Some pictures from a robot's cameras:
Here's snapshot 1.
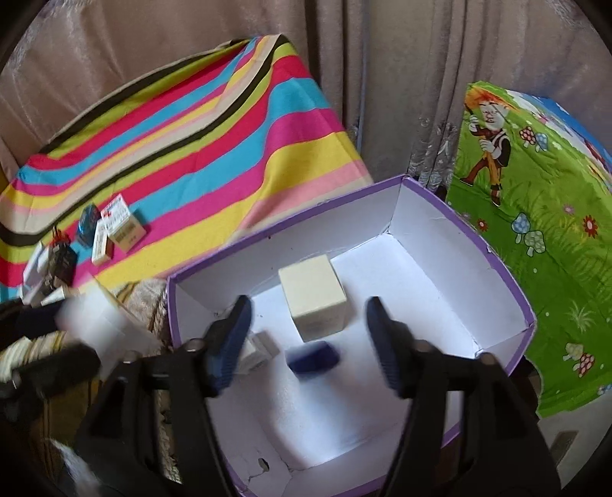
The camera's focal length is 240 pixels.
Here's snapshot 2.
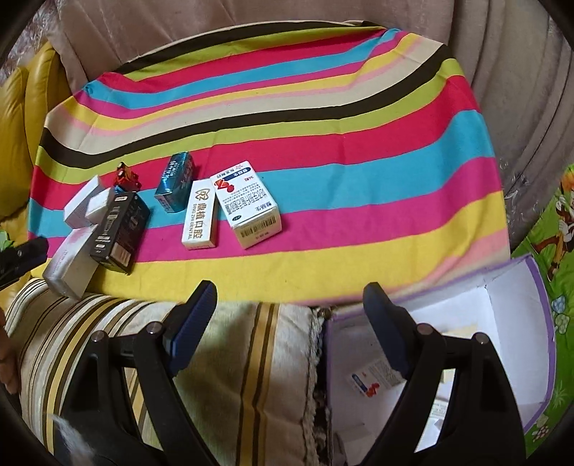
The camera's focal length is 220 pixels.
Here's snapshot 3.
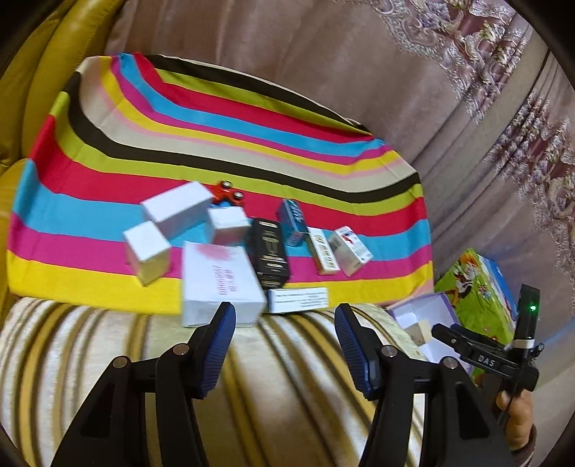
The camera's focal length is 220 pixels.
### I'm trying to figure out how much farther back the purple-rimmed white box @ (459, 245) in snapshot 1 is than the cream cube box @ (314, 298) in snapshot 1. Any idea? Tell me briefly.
Around 0.034 m deeper.

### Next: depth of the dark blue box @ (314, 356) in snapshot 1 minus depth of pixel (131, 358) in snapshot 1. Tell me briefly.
by 0.187 m

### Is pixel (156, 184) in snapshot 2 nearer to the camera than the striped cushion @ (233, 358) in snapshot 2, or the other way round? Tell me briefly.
Should be the striped cushion @ (233, 358) in snapshot 2.

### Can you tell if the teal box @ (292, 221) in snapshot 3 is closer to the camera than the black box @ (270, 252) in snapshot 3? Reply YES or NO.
NO.

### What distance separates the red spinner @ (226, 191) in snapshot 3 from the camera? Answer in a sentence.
The depth is 0.286 m.

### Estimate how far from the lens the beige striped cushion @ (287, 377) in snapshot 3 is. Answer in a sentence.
The camera is 0.138 m from the beige striped cushion @ (287, 377) in snapshot 3.

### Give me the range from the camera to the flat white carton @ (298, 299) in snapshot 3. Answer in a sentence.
It's 0.225 m away.

